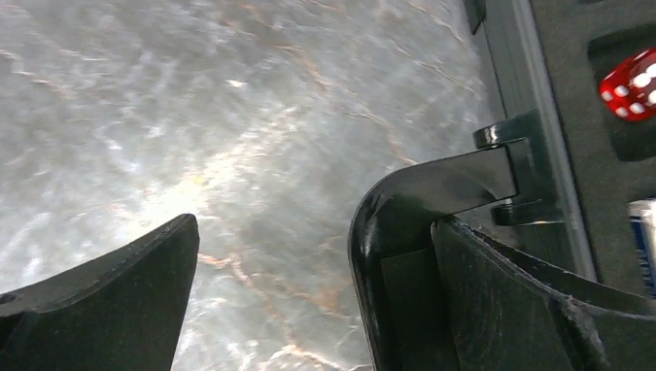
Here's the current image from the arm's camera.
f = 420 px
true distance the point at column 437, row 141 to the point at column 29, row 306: 16 cm
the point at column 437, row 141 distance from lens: 19 cm
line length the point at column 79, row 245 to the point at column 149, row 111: 7 cm
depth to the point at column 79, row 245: 20 cm
